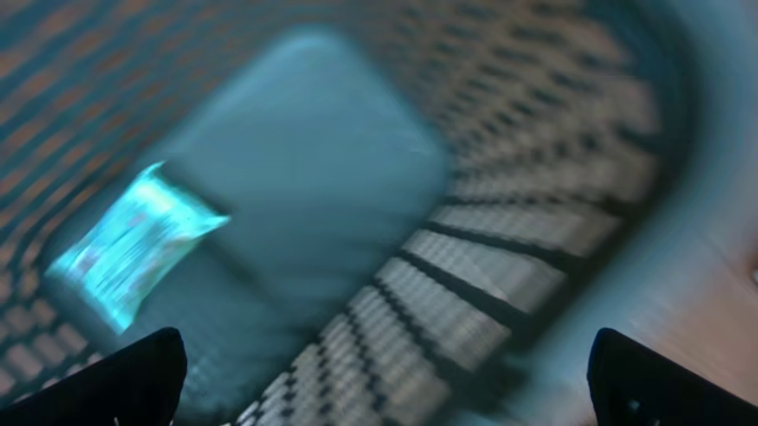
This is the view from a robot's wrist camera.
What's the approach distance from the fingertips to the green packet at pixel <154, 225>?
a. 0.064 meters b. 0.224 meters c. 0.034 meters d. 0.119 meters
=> b. 0.224 meters
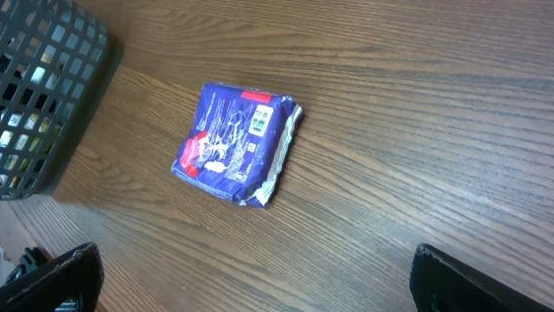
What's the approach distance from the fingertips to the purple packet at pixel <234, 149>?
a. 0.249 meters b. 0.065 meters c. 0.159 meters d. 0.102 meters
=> a. 0.249 meters
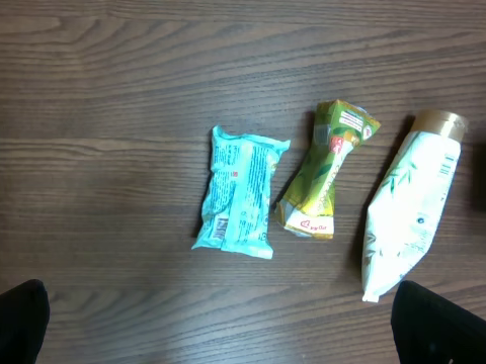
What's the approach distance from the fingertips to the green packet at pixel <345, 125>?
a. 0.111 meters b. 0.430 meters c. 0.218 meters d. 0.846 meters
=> c. 0.218 meters
